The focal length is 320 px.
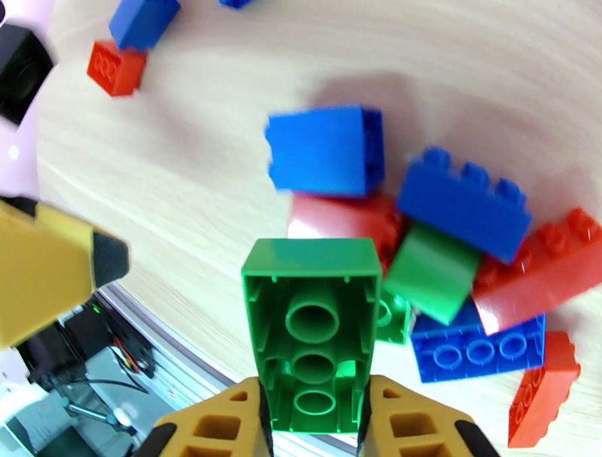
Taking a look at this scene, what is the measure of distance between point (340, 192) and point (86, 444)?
375.3cm

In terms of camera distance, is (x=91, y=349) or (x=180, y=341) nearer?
(x=180, y=341)

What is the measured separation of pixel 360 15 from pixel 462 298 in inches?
5.01

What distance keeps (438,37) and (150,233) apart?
236 millimetres

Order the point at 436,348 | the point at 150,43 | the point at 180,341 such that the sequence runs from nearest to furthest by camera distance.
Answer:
the point at 436,348
the point at 150,43
the point at 180,341

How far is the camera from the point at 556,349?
0.352 ft

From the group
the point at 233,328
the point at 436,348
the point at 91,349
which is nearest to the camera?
the point at 436,348

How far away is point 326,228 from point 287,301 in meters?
0.042

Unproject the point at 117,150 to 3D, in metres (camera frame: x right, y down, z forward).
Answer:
(-0.163, -0.072, 0.220)

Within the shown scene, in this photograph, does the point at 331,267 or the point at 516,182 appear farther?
the point at 516,182

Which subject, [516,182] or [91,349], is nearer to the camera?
[516,182]

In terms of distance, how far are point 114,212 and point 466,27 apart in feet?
0.980

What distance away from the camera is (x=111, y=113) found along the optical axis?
0.689ft

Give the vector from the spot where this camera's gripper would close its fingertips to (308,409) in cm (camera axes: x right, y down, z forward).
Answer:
(-0.3, 0.4, -0.4)

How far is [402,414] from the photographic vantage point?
0.218ft

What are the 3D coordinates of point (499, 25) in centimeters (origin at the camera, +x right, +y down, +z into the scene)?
(7.8, -8.8, 8.9)

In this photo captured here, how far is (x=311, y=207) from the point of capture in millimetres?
122

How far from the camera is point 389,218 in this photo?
0.377ft

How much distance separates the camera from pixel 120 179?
22.8cm

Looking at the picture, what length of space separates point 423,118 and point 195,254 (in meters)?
0.168

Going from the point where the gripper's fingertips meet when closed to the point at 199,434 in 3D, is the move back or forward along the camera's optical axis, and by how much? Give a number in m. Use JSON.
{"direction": "back", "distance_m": 0.029}

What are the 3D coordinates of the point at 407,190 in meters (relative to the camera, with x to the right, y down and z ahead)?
(0.032, -0.016, 0.103)

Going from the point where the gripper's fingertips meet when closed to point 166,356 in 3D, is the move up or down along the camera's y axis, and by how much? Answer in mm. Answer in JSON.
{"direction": "down", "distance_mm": 81}

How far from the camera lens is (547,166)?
10.1cm

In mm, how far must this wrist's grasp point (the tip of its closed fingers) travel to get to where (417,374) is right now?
100

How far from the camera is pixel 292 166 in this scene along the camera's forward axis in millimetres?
119

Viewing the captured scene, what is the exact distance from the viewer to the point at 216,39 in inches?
5.81
